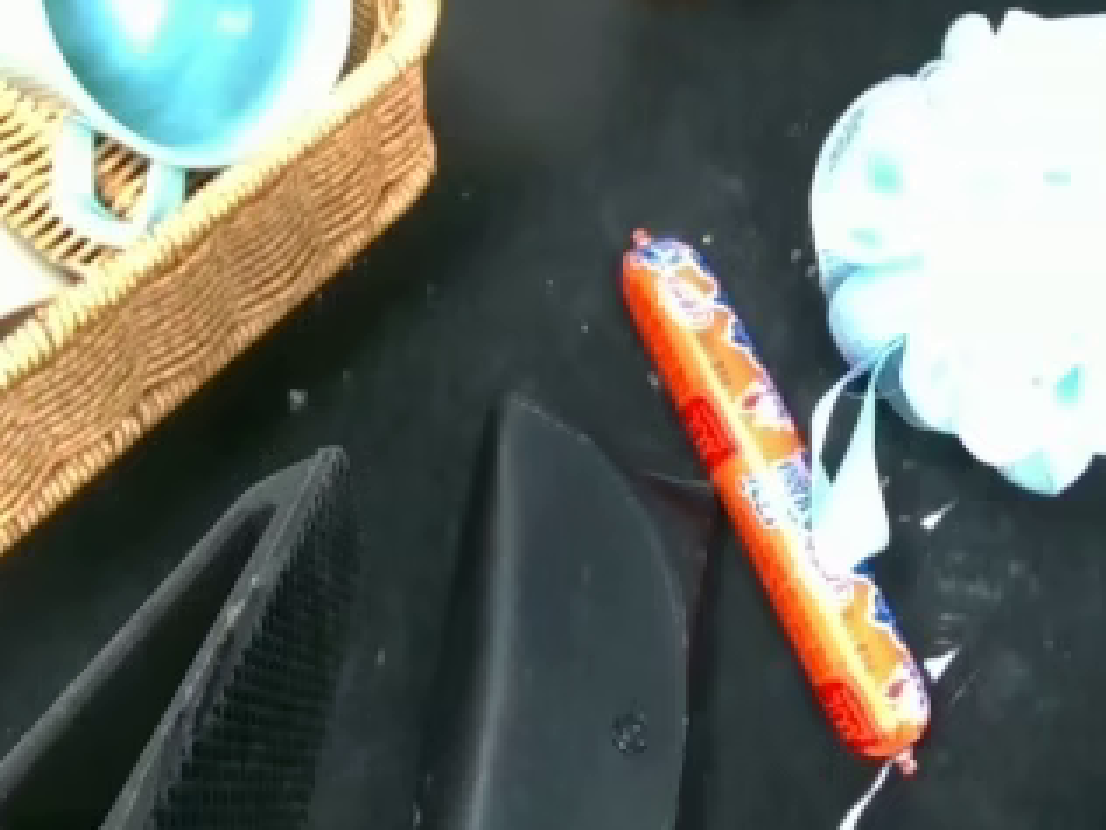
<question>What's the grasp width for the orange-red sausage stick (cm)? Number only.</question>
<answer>2.5</answer>
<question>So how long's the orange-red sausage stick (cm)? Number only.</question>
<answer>17.1</answer>
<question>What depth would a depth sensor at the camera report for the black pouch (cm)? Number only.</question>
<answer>26.8</answer>
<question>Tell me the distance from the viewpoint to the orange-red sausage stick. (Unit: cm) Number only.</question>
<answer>31.2</answer>
